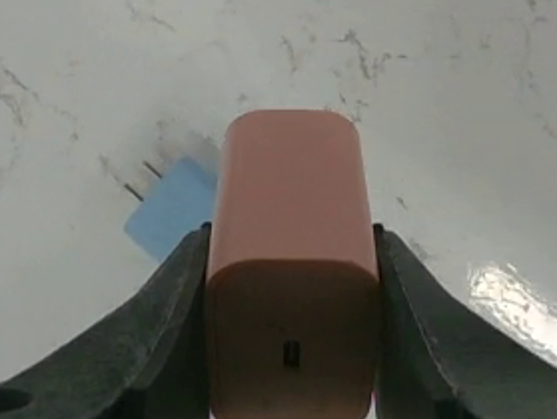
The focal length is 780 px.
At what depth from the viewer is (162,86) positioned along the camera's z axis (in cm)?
35.6

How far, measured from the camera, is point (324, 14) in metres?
0.345

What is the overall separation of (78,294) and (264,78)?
0.127 meters

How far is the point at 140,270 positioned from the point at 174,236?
0.038 metres

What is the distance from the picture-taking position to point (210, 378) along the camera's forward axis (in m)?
0.110

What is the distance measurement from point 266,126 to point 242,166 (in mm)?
13

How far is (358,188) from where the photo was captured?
131 millimetres

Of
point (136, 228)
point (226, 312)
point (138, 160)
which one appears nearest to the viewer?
point (226, 312)

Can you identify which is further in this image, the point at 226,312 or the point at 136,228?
the point at 136,228

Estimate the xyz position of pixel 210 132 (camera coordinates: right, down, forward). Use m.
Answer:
(-0.030, -0.035, 0.351)

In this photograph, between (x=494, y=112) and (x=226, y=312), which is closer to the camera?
(x=226, y=312)

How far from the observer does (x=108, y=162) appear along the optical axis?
35.9 centimetres

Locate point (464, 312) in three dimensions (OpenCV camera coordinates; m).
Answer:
(0.024, 0.013, 0.101)

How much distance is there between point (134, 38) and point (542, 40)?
0.184 meters

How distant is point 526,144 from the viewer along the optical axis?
325mm

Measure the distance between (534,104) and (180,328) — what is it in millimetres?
263

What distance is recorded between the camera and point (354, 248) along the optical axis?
0.389 ft

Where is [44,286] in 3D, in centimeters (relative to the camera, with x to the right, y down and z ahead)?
(-10.5, 3.4, 35.9)

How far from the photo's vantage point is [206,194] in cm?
32.1

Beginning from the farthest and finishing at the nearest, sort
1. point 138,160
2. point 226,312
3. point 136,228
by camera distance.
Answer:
1. point 138,160
2. point 136,228
3. point 226,312

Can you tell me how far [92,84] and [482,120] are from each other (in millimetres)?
178

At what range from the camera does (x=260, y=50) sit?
1.146 ft
